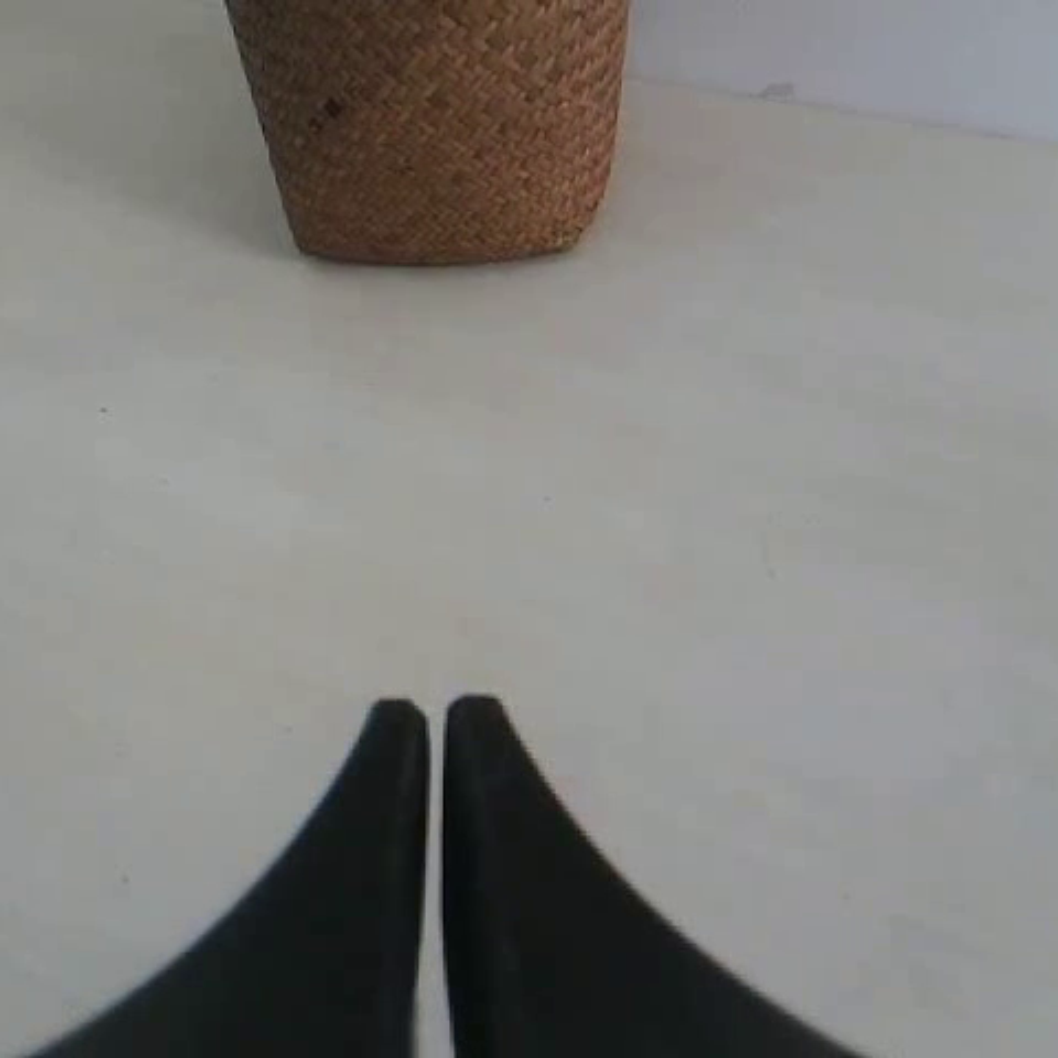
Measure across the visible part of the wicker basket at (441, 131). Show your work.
Real size ≈ 18.1 cm
Opposite edges: (265, 132), (613, 132)
Size in pixels = 613 - 265 = 348 px
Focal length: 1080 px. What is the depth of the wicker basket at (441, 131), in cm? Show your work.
Distance from the camera = focal length × real size / size in pixels = 1080 × 18.1 / 348 = 56.2 cm
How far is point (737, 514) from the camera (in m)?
0.47
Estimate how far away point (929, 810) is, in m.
0.38
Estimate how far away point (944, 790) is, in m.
0.38
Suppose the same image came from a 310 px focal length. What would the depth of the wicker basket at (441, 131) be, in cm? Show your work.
Distance from the camera = focal length × real size / size in pixels = 310 × 18.1 / 348 = 16.1 cm
